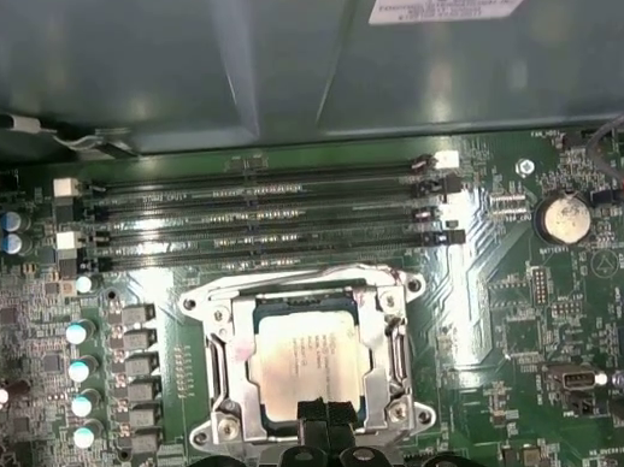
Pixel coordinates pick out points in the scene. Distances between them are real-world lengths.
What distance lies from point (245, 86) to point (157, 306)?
0.105m

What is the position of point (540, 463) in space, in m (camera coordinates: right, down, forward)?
(0.099, 0.100, 0.206)

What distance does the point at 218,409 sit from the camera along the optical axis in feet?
0.640

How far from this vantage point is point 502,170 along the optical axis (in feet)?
0.689

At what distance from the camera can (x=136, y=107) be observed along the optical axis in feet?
0.511

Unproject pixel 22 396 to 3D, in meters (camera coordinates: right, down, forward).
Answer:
(-0.121, 0.068, 0.192)

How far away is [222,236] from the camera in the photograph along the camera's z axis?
0.199 metres

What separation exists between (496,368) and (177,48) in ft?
0.588

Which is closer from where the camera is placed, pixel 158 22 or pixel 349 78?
pixel 158 22

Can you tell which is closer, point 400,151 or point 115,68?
point 115,68

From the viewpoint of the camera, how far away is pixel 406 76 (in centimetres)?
13.8

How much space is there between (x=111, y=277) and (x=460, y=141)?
160mm

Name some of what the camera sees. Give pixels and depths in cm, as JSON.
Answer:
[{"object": "cpu", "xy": [305, 356], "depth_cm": 19.3}, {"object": "case wall", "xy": [272, 54], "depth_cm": 11.5}]

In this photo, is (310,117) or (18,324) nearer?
(310,117)

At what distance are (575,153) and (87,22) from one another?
7.85 inches

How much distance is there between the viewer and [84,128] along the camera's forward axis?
17.2cm

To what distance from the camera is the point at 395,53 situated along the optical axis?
4.71 inches

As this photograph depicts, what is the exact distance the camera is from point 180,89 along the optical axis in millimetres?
142
